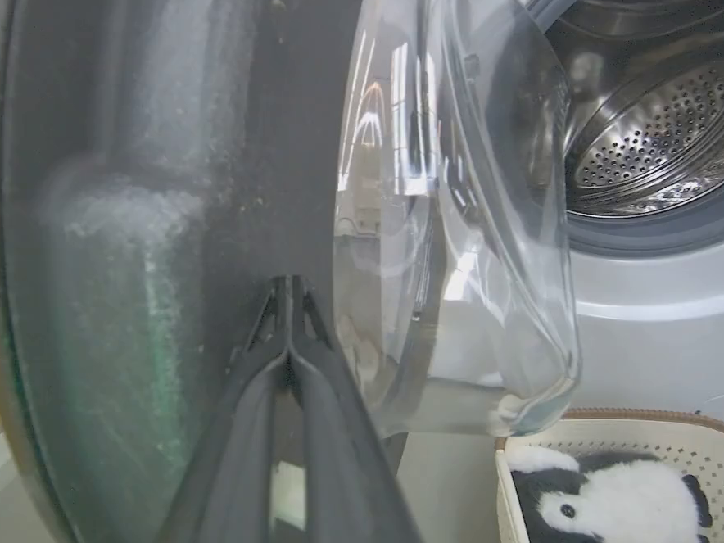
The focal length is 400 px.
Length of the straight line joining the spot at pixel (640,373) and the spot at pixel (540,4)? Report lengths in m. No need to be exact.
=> I get 0.47 metres.
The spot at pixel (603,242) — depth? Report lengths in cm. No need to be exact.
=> Maybe 52 centimetres.
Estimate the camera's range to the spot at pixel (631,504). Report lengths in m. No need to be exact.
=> The camera is 0.45 metres from the spot at pixel (631,504).
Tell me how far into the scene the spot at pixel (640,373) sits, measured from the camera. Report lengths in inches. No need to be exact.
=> Around 23 inches.
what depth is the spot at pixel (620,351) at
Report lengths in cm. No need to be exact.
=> 56 centimetres.
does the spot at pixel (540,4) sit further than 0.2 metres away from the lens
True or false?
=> True.
